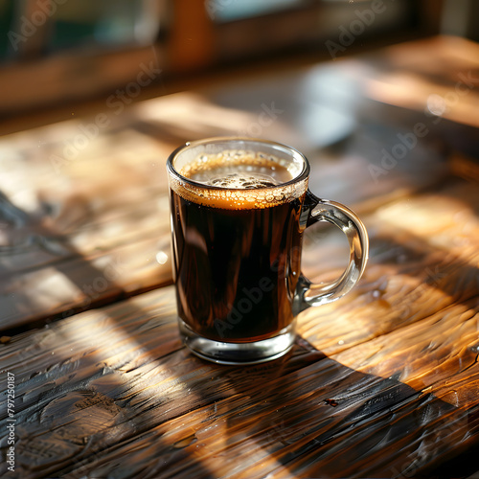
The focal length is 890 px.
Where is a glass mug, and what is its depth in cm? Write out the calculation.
Position in the image: (247, 246)
Edge pixels: (243, 139), (253, 363)
Size in pixels = √((253 - 243)² + (363 - 139)²) = 224 px
Physical size ≈ 12.5 cm
Depth = focal length · physical size / size in pixels = 890 · 12.5 / 224 = 49.7 cm
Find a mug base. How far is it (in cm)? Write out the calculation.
Position in the image: (239, 349)
Edge pixels: (185, 345), (290, 348)
Size in pixels = √((290 - 185)² + (348 - 345)²) = 105 px
Physical size ≈ 6.0 cm
Depth = focal length · physical size / size in pixels = 890 · 6.0 / 105 = 50.9 cm
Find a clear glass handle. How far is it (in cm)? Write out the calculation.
Position in the image: (355, 255)
Edge pixels: (323, 304), (346, 207)
Size in pixels = √((346 - 323)² + (304 - 207)²) = 100 px
Physical size ≈ 5.6 cm
Depth = focal length · physical size / size in pixels = 890 · 5.6 / 100 = 49.8 cm
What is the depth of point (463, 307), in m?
0.549
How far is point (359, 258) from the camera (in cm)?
50.3
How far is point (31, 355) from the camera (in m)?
0.507
